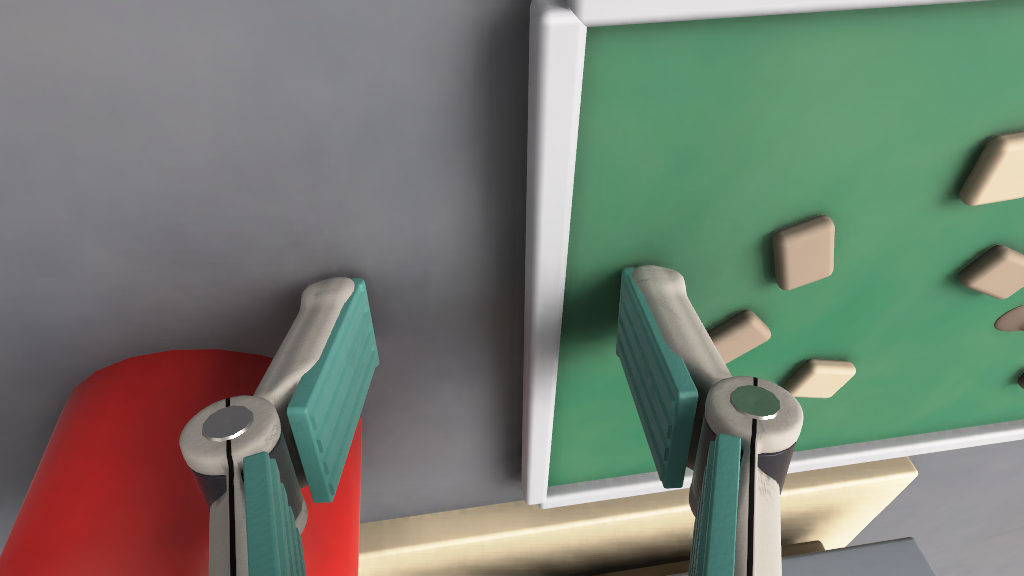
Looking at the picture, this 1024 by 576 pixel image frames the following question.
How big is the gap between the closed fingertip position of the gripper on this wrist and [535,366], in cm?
2.2

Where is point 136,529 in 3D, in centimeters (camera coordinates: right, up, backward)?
(-7.4, -4.8, -12.0)

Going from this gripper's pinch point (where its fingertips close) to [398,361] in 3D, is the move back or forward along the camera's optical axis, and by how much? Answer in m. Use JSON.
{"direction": "forward", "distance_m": 0.031}

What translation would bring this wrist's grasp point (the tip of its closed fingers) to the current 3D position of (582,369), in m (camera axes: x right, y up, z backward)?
(0.023, -0.010, -0.031)

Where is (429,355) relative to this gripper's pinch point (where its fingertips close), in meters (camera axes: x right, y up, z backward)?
(-0.019, -0.006, -0.031)

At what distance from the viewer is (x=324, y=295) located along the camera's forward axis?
0.426 ft

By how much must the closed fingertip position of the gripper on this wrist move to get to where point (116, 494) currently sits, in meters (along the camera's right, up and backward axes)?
(-0.078, -0.030, 0.011)

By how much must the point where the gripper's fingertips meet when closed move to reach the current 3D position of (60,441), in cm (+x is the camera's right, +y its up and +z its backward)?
(-10.1, -2.3, -0.5)

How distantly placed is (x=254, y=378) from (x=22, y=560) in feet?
0.181

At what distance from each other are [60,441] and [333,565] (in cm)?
7.0

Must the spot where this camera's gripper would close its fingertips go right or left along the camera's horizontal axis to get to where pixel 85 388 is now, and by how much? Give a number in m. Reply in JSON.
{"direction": "left", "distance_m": 0.102}

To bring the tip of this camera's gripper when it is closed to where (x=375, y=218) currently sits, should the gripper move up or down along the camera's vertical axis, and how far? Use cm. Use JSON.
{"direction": "up", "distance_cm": 2.7}

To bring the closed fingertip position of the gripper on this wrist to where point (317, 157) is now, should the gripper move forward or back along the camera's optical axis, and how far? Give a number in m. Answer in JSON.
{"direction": "back", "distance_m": 0.018}

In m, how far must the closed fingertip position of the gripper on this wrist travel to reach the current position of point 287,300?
0.051

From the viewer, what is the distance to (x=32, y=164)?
11.0cm

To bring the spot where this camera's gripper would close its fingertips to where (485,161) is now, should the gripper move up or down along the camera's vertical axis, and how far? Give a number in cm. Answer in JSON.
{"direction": "up", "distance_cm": 3.8}

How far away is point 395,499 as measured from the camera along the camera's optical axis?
0.224 metres

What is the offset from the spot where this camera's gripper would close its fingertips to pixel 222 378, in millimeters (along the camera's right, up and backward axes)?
(-67, -10, -12)

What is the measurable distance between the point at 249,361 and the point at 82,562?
0.053 m

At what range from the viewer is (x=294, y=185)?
0.122 meters
